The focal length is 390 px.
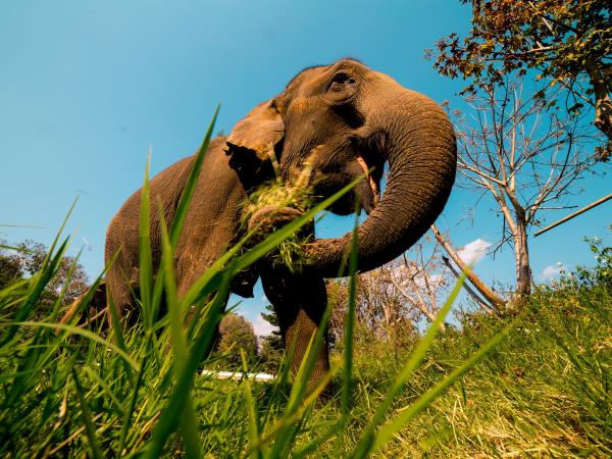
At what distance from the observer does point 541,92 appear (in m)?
7.49

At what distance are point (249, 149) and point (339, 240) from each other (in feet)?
5.36

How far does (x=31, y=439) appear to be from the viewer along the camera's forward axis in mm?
822

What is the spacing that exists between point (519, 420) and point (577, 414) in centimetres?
21

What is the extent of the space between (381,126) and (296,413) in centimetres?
330

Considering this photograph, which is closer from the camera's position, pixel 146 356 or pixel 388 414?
pixel 146 356

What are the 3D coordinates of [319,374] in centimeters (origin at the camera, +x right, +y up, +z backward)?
(14, -147, -398)

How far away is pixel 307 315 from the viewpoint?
427 centimetres

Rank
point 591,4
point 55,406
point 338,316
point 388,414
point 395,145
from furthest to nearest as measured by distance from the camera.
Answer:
point 338,316
point 591,4
point 395,145
point 388,414
point 55,406

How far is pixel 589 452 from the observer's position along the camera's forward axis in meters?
1.38

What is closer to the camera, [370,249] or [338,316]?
[370,249]

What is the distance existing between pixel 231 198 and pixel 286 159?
684 mm

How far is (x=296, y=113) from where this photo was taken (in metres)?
4.15

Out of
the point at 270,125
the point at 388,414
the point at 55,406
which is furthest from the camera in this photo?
the point at 270,125

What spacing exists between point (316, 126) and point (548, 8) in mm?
6263

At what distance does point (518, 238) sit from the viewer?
1481 cm

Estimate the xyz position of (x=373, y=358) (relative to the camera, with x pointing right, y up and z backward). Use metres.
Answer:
(0.92, -1.76, -5.36)

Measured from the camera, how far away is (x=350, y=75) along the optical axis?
396 centimetres

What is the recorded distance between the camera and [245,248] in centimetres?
350

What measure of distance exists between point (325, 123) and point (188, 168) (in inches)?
74.5

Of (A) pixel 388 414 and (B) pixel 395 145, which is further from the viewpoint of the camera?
(B) pixel 395 145

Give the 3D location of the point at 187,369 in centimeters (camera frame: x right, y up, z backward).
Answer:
(-10, -12, -35)

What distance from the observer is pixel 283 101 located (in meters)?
4.57
